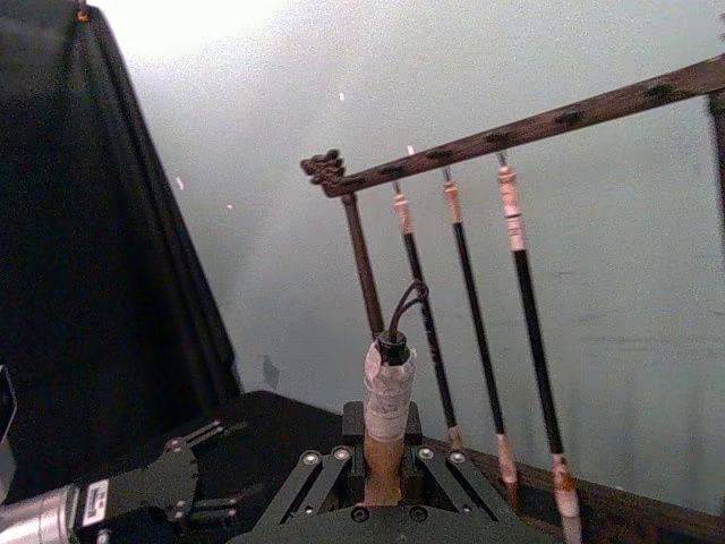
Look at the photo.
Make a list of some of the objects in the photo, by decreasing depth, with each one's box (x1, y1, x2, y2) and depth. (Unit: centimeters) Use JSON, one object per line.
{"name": "black curtain", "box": [0, 0, 239, 499], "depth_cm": 89.3}
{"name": "black calligraphy brush", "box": [443, 167, 518, 507], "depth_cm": 31.6}
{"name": "black calligraphy brush", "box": [497, 153, 581, 544], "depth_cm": 28.4}

